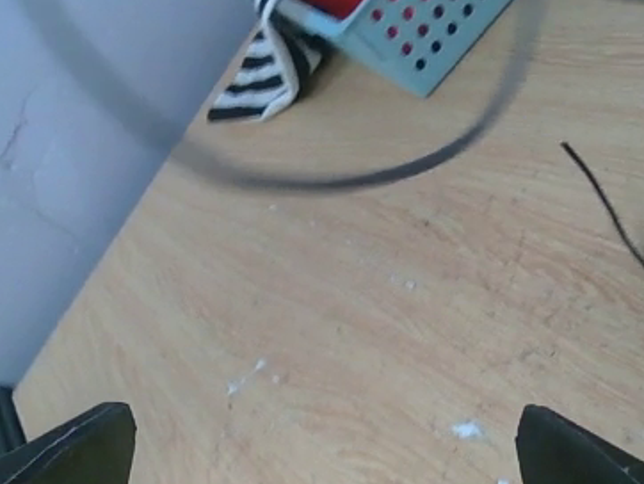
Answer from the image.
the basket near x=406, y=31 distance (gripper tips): 36 cm.
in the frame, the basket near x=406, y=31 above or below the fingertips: Above.
